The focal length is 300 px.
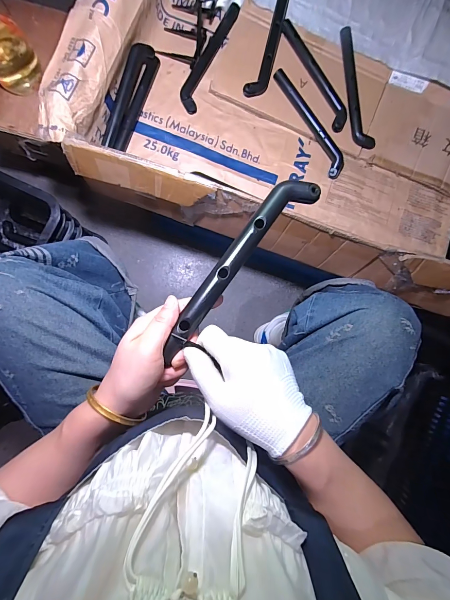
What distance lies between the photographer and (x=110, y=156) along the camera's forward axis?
47.9cm

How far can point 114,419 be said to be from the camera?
0.273 m

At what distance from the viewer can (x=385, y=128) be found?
0.662 metres

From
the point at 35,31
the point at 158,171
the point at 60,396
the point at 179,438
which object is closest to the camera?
the point at 179,438

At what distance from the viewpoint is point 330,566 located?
20.9cm

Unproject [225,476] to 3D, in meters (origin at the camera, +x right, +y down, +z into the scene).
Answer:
(0.001, 0.149, 0.253)

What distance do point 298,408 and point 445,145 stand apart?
2.313 ft

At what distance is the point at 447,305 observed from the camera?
0.611 m

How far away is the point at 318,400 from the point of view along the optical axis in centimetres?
43.5

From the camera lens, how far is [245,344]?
11.41 inches

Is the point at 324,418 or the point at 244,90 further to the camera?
the point at 244,90

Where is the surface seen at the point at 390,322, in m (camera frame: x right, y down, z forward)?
(0.223, 0.030, 0.407)

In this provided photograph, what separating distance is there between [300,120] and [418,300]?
1.515ft

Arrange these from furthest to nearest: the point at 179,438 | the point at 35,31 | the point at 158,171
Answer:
the point at 35,31, the point at 158,171, the point at 179,438

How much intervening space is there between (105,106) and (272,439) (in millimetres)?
626

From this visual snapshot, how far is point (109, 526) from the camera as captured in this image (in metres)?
0.184

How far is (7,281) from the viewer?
0.381 meters

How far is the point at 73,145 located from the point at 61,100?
0.077 metres

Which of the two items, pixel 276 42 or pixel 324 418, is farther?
pixel 276 42

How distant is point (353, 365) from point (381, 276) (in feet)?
0.924

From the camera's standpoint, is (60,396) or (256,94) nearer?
(60,396)

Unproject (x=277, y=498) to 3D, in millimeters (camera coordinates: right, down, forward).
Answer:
(45, 168, 255)

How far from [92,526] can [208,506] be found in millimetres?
84
